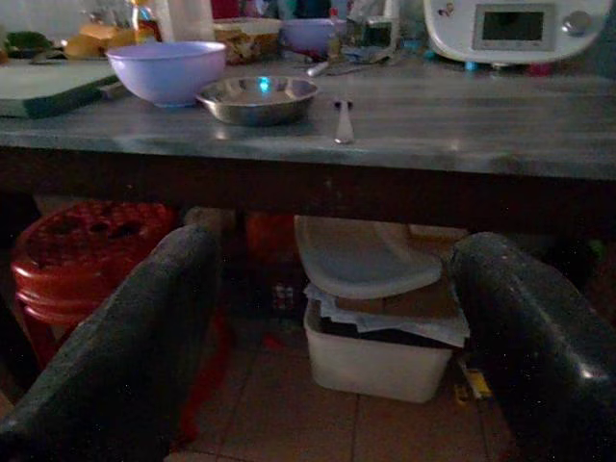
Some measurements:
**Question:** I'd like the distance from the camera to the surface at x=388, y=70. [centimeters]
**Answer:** 68.1 centimeters

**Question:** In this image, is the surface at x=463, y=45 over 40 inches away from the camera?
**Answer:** no

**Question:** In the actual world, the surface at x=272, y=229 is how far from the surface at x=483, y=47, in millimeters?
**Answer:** 614 millimeters

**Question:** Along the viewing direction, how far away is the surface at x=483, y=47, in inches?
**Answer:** 25.3 inches

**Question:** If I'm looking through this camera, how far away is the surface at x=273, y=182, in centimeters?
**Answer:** 40.4 centimeters

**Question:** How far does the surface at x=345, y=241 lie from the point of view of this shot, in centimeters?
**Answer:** 92.0 centimeters

